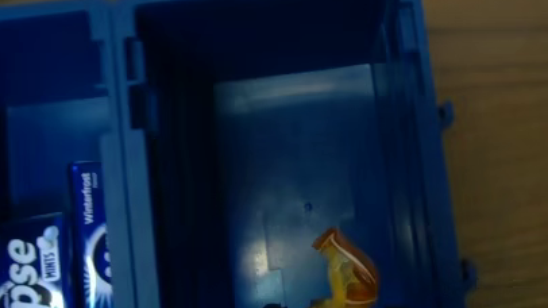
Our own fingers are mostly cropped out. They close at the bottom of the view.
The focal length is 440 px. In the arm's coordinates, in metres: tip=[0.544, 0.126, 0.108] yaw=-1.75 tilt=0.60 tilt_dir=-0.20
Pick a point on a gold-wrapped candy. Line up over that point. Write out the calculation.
Gold-wrapped candy: pixel (343, 277)
Where the gripper would land: (341, 306)
Gap right in the picture: about 0.000 m
Gap up in the picture: about 0.007 m
Picture right, in the arm's axes = (cos(yaw), sin(yaw)) = (cos(-1.75), sin(-1.75)) = (-0.178, -0.984)
Picture up, in the arm's axes = (-sin(yaw), cos(yaw)) = (0.984, -0.178)
Move = gap right * picture right + gap up * picture up = 0.000 * (-0.178, -0.984) + 0.007 * (0.984, -0.178) = (0.007, -0.001) m
Target = tip + move = (0.544, 0.126) + (0.007, -0.001) = (0.551, 0.125) m
Length of the move = sqrt(0.007^2 + (-0.001)^2) = 0.007 m
Already lined up (within 0.02 m)? 0.007 < 0.02, so yes
